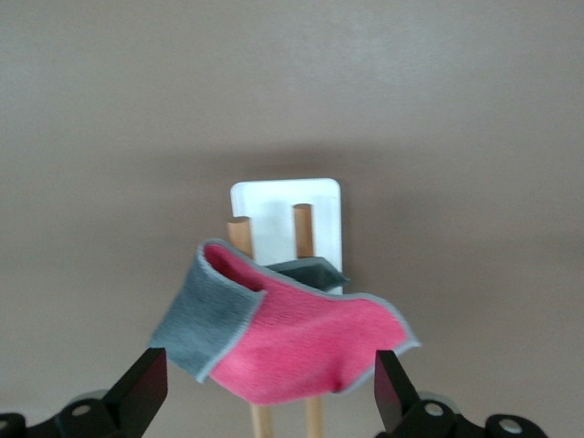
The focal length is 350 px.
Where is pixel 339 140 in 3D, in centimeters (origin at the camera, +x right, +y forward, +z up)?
(4.2, 32.9, 7.7)

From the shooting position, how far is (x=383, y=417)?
135 millimetres

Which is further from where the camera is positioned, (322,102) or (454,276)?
(454,276)

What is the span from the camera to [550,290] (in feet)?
1.192

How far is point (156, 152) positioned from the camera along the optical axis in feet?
1.130

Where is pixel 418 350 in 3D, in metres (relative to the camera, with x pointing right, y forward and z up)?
(0.139, 0.397, -0.144)

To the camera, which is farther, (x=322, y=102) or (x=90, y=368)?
(x=90, y=368)

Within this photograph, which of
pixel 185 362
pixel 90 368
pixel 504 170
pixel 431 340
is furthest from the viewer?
pixel 90 368

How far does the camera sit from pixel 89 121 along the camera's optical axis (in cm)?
33.9

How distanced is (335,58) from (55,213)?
1.070ft

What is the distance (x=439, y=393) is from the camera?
41.4cm

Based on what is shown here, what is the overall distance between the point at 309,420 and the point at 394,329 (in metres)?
0.126

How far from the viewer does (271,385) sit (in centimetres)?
25.7

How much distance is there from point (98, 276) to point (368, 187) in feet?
1.017

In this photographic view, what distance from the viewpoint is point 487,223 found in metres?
0.345

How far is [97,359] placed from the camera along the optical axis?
1.416 ft

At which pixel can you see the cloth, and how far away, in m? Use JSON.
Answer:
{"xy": [292, 342], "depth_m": 0.248}

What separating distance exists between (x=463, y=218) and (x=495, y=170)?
0.053 m
